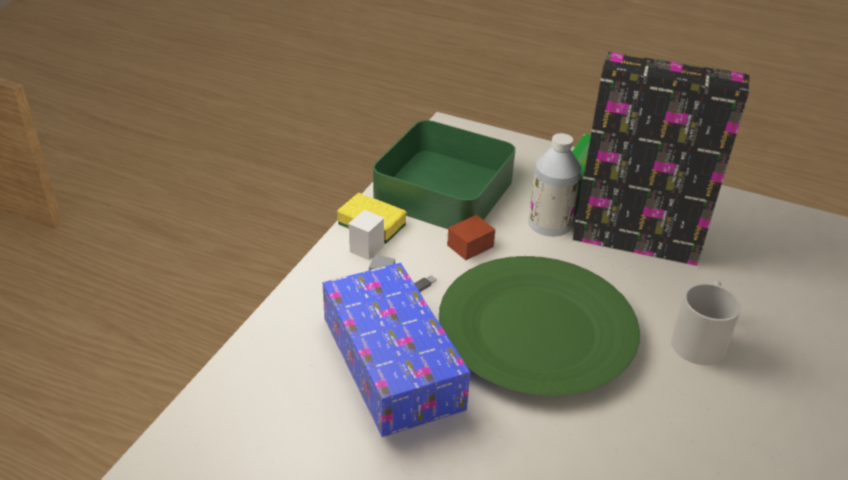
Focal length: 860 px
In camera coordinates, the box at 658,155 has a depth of 118 centimeters.
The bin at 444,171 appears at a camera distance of 145 centimeters.
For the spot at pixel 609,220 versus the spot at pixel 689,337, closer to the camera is the spot at pixel 689,337.
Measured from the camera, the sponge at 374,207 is 132 centimeters away.
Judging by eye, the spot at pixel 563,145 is 124 centimeters from the camera.
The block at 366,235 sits 123 centimeters from the camera.
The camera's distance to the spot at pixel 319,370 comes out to 109 centimeters.
